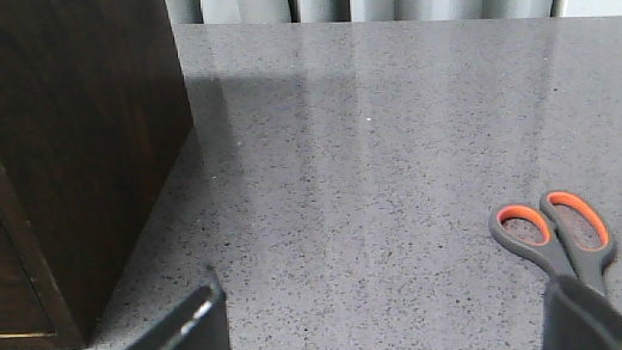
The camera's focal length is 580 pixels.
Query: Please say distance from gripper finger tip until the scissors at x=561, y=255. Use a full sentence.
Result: The scissors at x=561, y=255 lies roughly 283 mm from the fingertips.
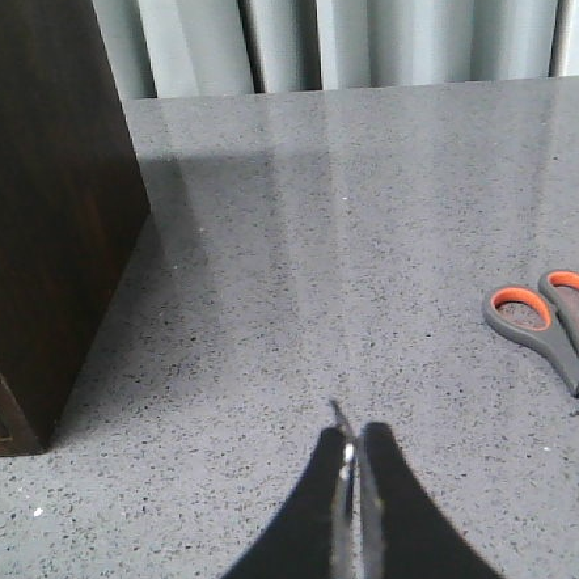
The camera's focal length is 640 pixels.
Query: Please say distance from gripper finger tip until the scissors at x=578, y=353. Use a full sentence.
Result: The scissors at x=578, y=353 lies roughly 277 mm from the fingertips.
